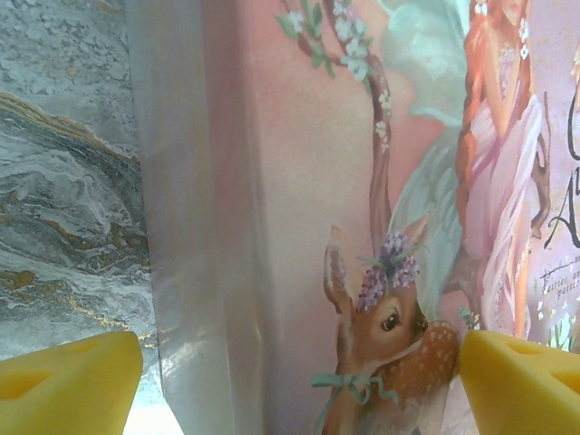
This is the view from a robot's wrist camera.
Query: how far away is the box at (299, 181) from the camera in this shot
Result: That's 2.5 in.
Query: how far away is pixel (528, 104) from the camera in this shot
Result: That's 4.1 in.
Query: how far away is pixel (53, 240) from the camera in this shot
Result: That's 4.3 in.
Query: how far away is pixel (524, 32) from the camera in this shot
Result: That's 3.8 in.
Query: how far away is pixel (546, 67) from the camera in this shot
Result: That's 4.2 in.
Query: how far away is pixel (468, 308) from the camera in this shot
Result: That's 3.8 in.
